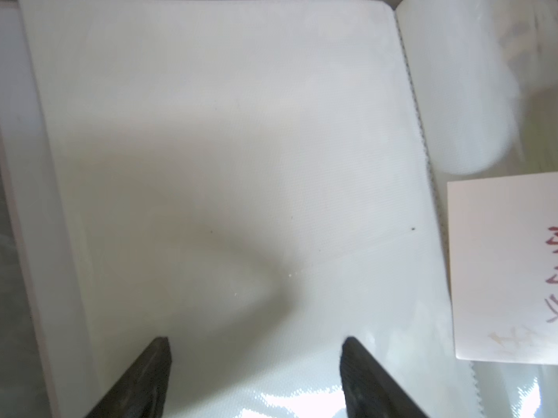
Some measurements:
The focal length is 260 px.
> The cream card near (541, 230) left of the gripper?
No
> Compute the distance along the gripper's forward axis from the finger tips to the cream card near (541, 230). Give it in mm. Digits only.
43
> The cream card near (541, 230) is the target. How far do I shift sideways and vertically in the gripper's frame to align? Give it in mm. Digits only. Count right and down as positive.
[136, -22]
